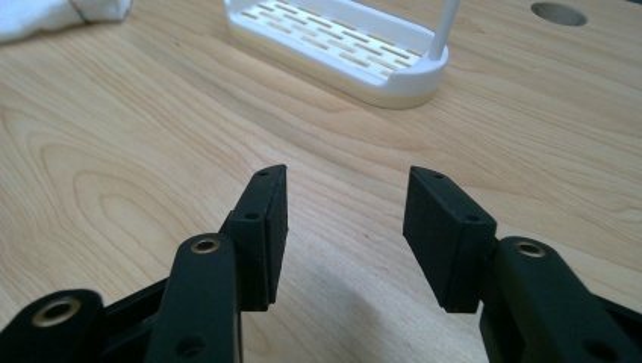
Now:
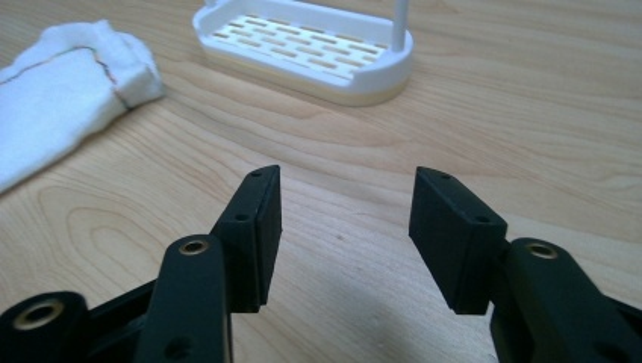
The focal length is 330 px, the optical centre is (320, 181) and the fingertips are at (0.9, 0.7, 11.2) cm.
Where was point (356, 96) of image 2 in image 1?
[388, 97]
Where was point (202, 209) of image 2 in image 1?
[223, 189]
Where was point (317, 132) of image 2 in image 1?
[345, 127]
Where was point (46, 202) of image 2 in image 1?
[49, 160]
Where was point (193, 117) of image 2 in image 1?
[215, 93]
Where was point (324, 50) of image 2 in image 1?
[356, 47]
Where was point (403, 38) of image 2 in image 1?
[442, 48]
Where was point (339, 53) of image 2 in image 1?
[371, 53]
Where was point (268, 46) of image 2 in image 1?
[299, 34]
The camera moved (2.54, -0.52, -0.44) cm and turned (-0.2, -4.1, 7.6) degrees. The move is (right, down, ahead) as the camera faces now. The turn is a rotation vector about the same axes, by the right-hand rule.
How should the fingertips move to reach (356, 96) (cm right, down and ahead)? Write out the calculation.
Same point in image 1: (388, 97)
Lens distortion: small
Without the rotation = (388, 97) rotated by (0.2, 4.1, -7.6) degrees = (401, 84)
Disparity in x = 401 − 356 = 45 px
Pixels from centre = 401 − 320 = 81 px
Depth = (focal length × move right − pixels from centre × move ahead) / disparity = (330 × 2.54 − 81 × (-0.44)) / 45 = (838.2 − (-35.64)) / 45 = 873.84 / 45 = 19.4 cm
Right of the camera = (x − centre x) × depth / focal length = (356 − 320) × 19.4 / 330 = 2.1 cm
Down from the camera = (y − centre y) × depth / focal length = (96 − 181) × 19.4 / 330 = -5.0 cm
Offset = (right, down, depth) − fingertips = (2.1, -5.0, 19.4) − (0.9, 0.7, 11.2) = (1.2, -5.7, 8.2) cm
Would the fingertips close on that exact spot? no
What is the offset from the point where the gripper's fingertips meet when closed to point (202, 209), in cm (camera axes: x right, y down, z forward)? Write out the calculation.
Same point in image 1: (223, 189)
Lens distortion: small
Without the rotation = (223, 189) rotated by (0.2, 4.1, -7.6) degrees = (250, 199)
Disparity in x = 250 − 202 = 48 px
Pixels from centre = 250 − 320 = -70 px
Depth = (focal length × move right − pixels from centre × move ahead) / disparity = (330 × 2.54 − (-70) × (-0.44)) / 48 = (838.2 − 30.8) / 48 = 807.4 / 48 = 16.8 cm
Right of the camera = (x − centre x) × depth / focal length = (202 − 320) × 16.8 / 330 = -6.0 cm
Down from the camera = (y − centre y) × depth / focal length = (209 − 181) × 16.8 / 330 = 1.4 cm
Offset = (right, down, depth) − fingertips = (-6.0, 1.4, 16.8) − (0.9, 0.7, 11.2) = (-6.9, 0.7, 5.6) cm
Would the fingertips close on that exact spot? no
